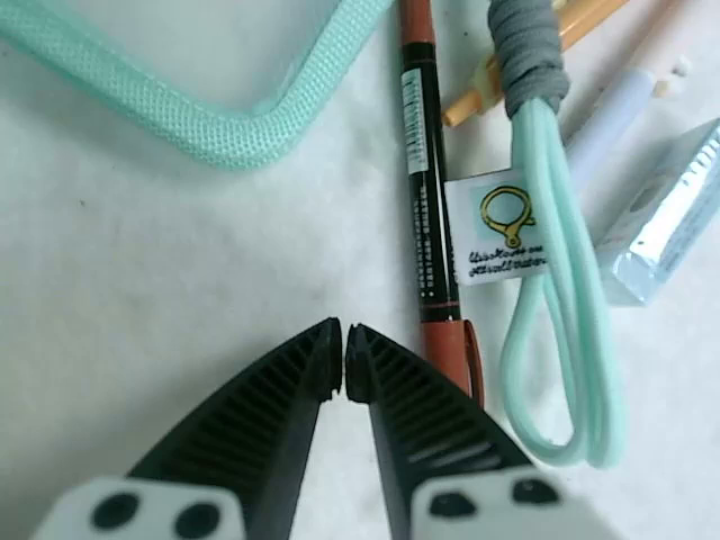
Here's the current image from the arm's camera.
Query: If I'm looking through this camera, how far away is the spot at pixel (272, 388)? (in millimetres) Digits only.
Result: 109
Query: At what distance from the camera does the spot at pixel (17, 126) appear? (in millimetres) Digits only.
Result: 155
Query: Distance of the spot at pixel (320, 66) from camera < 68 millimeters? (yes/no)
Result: No
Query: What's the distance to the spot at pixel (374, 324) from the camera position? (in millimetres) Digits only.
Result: 164
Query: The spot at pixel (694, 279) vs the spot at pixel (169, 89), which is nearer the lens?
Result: spot at pixel (169, 89)
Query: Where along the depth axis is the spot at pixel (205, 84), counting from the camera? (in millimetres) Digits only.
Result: 162
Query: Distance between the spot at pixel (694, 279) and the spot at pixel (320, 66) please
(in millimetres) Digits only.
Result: 145
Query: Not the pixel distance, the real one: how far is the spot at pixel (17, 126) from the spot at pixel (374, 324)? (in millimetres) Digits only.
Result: 125
